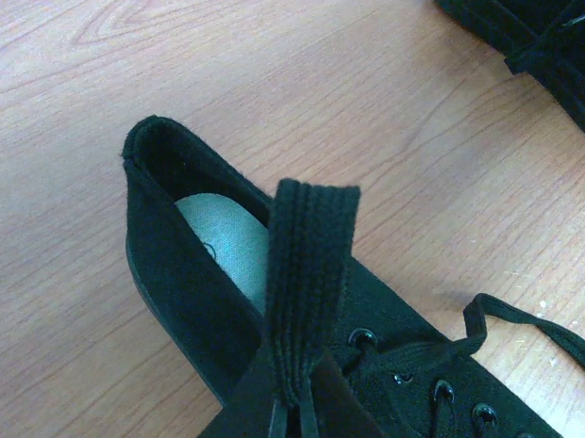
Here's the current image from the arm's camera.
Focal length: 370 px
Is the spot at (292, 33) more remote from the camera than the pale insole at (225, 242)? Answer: Yep
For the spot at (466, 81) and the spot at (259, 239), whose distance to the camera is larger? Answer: The spot at (466, 81)
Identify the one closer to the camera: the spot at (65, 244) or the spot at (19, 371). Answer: The spot at (19, 371)
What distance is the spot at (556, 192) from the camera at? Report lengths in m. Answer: Roughly 0.217 m
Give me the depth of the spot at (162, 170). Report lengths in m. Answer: Roughly 0.137 m
